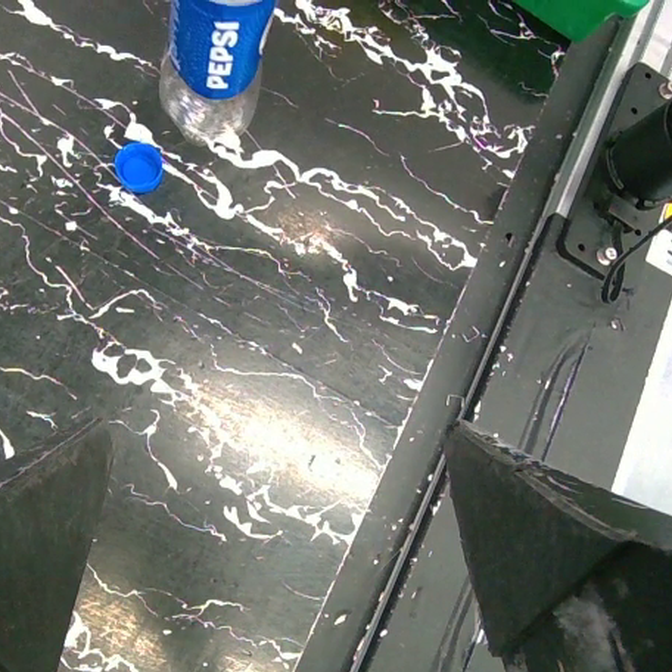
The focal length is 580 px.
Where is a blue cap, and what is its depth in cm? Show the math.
Pixel: (137, 162)
Edges: (139, 142), (139, 193)
Span in the image = 193 - 142 = 51 px
Real span: about 3.6 cm
Distance = focal length * real span / span in the image = 580 * 3.6 / 51 = 40.9 cm
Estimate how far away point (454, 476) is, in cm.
14.0
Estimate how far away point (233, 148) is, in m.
0.40
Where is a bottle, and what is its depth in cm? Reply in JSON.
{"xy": [210, 87], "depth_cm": 32.8}
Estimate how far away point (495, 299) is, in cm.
43.2
